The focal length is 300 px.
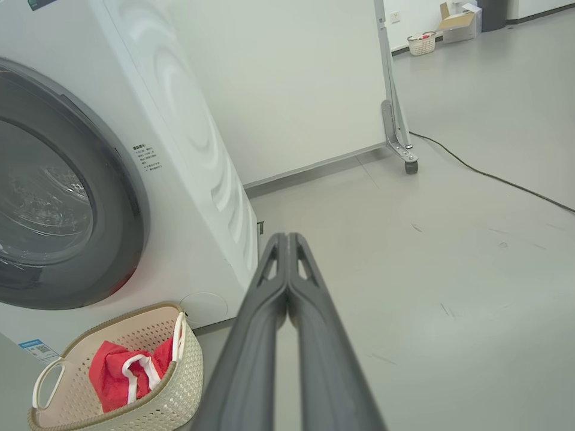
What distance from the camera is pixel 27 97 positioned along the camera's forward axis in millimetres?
392

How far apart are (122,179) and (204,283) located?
0.911 feet

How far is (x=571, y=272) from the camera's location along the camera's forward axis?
56.5 centimetres

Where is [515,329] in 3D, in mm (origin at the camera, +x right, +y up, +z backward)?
(403, -202, -509)

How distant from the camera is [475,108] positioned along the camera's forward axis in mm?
1366

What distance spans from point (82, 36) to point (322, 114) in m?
0.811

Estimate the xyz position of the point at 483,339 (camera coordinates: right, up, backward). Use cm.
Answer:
(35.0, -22.1, -51.3)

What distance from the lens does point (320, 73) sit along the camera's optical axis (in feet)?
3.358

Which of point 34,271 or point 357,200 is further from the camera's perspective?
point 357,200

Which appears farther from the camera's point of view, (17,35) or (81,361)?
(81,361)

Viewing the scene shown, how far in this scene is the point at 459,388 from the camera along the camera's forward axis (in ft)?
1.500

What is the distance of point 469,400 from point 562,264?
0.357m

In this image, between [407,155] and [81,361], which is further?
[407,155]

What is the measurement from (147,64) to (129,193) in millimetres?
229

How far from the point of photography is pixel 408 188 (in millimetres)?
991

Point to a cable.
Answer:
(527, 190)

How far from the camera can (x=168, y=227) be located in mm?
547

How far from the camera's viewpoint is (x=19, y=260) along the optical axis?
54.4 centimetres
